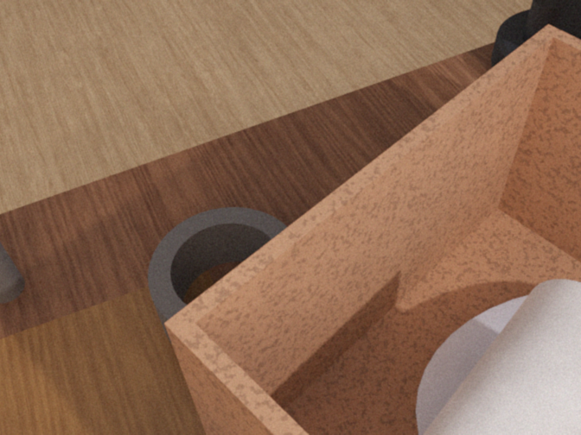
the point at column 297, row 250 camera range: 317 millimetres
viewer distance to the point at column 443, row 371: 375 millimetres
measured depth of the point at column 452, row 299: 480 millimetres
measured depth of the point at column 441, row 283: 489 millimetres
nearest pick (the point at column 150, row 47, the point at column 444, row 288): The point at column 444, row 288
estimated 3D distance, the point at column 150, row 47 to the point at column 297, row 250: 1762 millimetres
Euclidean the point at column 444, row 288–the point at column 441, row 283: 5 millimetres
